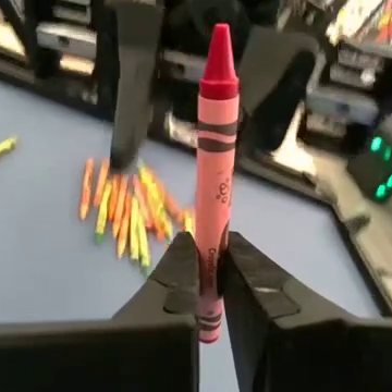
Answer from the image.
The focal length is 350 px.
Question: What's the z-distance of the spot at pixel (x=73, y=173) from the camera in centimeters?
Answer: 40.2

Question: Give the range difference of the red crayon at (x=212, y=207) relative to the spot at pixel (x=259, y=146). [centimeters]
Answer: -9.6

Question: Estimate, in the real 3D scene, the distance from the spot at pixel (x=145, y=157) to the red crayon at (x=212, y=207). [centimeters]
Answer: 42.5

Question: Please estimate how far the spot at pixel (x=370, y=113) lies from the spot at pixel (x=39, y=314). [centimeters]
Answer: 26.3

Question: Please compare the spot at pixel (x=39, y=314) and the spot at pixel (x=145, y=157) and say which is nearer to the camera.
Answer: spot at pixel (x=39, y=314)

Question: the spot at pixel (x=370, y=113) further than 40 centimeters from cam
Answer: no

